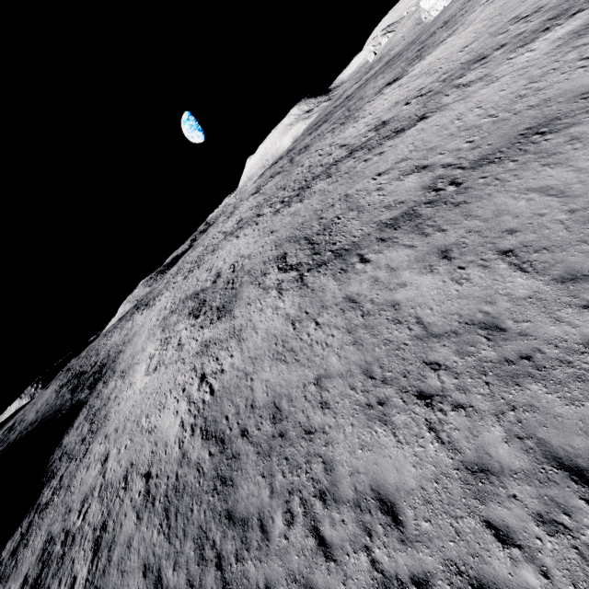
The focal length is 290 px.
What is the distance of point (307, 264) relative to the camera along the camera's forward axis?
63.9 ft

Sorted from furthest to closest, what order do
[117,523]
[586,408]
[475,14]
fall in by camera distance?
[475,14], [117,523], [586,408]

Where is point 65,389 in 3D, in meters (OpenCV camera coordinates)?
(-43.61, 18.16, 56.16)

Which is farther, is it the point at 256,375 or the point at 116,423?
the point at 116,423

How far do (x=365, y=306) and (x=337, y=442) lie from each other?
5768 millimetres

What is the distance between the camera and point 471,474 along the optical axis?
682 cm

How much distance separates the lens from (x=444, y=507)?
673 cm

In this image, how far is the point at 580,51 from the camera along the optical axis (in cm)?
1452

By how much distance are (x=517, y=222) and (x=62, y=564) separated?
26330mm

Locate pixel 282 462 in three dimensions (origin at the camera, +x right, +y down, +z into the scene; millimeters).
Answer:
(-403, 5886, 10320)

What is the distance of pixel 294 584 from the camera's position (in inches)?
299

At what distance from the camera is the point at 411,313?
36.3ft

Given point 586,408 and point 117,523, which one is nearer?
point 586,408

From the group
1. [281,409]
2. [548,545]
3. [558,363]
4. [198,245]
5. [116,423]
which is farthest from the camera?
[198,245]

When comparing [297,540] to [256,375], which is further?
[256,375]

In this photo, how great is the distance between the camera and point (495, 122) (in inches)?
615

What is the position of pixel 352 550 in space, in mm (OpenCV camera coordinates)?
(1427, 6361, 7309)

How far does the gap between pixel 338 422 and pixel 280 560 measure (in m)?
4.00

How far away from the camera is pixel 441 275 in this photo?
1134cm

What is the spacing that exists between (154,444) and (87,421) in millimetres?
21870

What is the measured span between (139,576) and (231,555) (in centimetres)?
493

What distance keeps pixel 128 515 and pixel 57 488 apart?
611 inches

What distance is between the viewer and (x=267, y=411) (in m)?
12.6
